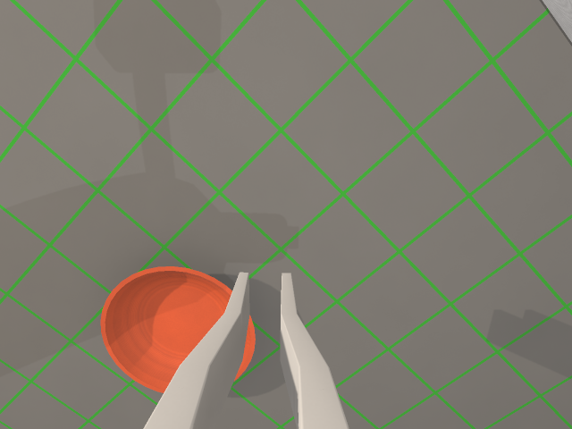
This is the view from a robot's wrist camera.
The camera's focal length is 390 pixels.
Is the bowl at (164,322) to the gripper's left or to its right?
Left.

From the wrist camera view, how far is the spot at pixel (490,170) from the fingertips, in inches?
6.1 in.

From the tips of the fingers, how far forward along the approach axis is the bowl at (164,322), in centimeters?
7.8 cm.

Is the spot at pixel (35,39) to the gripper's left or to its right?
Left.

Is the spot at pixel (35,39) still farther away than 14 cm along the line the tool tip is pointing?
No.

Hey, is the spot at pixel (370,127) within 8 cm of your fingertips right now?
No.

